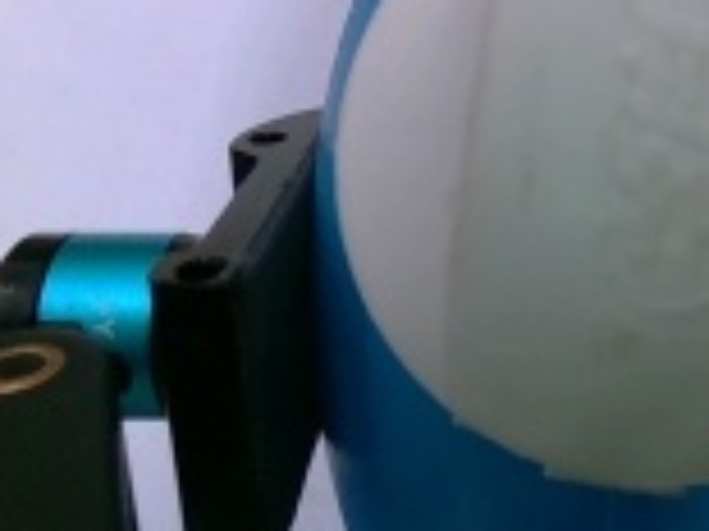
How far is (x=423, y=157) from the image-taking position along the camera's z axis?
0.236 ft

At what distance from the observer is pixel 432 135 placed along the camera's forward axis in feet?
0.234

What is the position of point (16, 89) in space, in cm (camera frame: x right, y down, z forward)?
(-14.1, -7.6, 44.3)

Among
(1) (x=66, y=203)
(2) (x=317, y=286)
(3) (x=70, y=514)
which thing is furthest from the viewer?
(1) (x=66, y=203)

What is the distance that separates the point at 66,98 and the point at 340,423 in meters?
0.374

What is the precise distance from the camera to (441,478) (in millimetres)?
83

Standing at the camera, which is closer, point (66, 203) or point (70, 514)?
point (70, 514)

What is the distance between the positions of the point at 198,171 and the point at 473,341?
1.204 feet

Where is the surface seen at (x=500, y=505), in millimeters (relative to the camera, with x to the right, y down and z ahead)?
(12, 19, 81)

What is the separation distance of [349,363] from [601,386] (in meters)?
0.028

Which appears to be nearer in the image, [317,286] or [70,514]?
[70,514]

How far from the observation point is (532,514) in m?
0.080

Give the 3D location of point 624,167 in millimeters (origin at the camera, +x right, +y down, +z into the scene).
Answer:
(17, -6, 61)

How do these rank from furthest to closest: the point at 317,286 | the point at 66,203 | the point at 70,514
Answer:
the point at 66,203 → the point at 317,286 → the point at 70,514

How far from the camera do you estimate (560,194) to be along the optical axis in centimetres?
6.2

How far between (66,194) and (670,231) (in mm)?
402

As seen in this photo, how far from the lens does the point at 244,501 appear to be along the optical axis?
85mm

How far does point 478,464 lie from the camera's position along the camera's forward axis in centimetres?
8.0

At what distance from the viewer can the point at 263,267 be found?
0.082 m

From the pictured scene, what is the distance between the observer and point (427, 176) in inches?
2.82

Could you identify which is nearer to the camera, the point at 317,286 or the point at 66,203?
the point at 317,286

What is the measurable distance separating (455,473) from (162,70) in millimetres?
370
